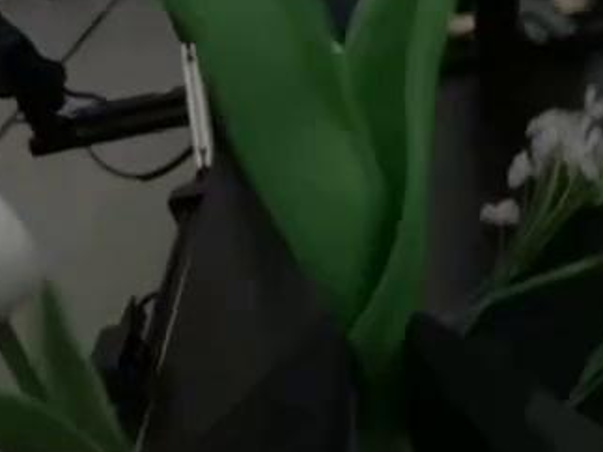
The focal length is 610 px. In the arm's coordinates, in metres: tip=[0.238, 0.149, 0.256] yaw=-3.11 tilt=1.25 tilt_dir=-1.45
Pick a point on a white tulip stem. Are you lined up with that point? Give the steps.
White tulip stem: at (361, 172)
Going straight down, the gripper lands at: (379, 333)
Gap right in the image ≈ 0.003 m
Gap up in the image ≈ 0.016 m
Image right, in the arm's axes = (cos(yaw), sin(yaw)) = (cos(-3.11), sin(-3.11)) = (-1.000, -0.032)
Image up, in the arm's axes = (-sin(yaw), cos(yaw)) = (0.032, -1.000)
Move = gap right × image right + gap up × image up = 0.003 × (-1.000, -0.032) + 0.016 × (0.032, -1.000) = (-0.002, -0.016) m
Goal = tip + move = (0.238, 0.149) + (-0.002, -0.016) = (0.236, 0.133) m
Length of the move = √((-0.002)² + (-0.016)²) = 0.016 m
Lined up (within 0.02 m)? 0.016 < 0.02, so yes
